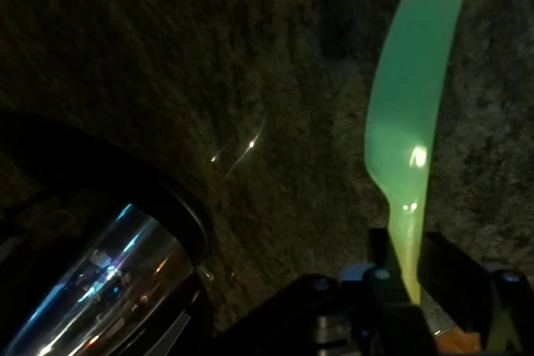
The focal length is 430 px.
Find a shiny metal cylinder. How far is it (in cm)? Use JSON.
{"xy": [130, 268], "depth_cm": 41.9}
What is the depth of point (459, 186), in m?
0.33
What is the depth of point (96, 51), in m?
0.37
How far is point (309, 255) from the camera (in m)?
0.47
